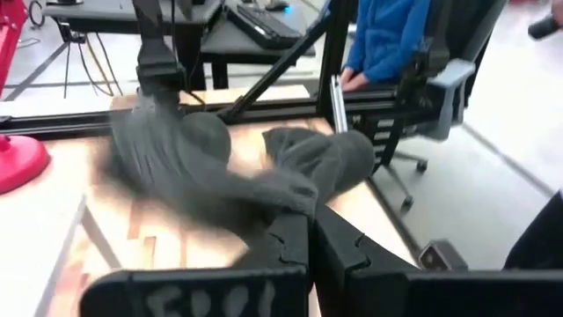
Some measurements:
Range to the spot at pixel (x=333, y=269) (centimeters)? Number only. 7.1
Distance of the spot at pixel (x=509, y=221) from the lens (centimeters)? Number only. 153.7
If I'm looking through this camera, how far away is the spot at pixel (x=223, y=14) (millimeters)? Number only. 1067
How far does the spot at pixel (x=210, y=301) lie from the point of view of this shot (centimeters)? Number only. 3.7
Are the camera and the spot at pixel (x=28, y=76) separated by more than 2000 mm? Yes.
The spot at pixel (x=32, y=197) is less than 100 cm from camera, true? Yes.
